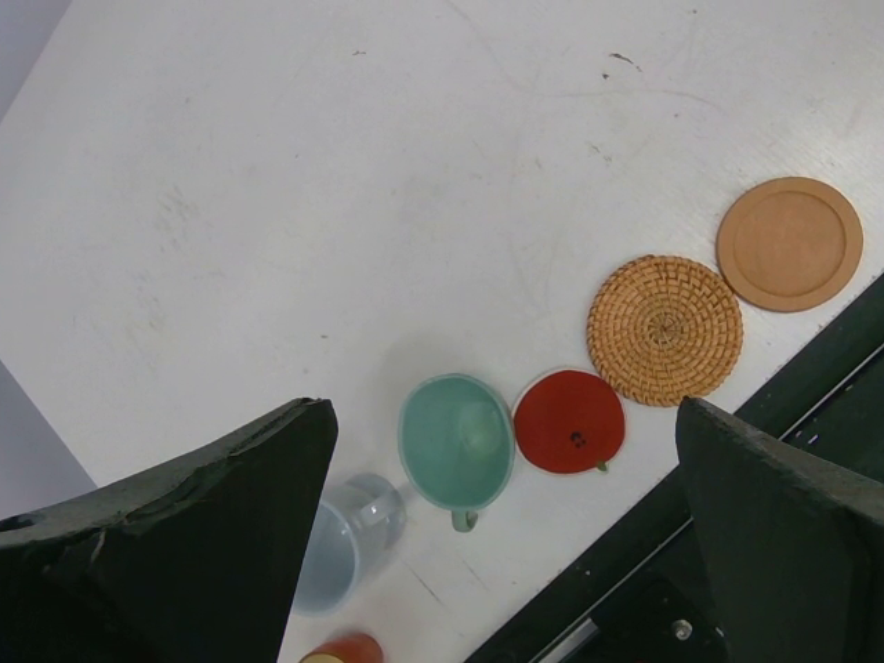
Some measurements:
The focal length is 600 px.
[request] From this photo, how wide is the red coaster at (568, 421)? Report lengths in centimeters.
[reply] 8.4 cm.
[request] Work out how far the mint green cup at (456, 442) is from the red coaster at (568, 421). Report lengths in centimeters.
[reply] 8.9 cm.
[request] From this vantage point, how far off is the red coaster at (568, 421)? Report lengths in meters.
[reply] 0.450 m.
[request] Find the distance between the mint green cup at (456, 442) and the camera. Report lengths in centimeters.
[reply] 46.7 cm.
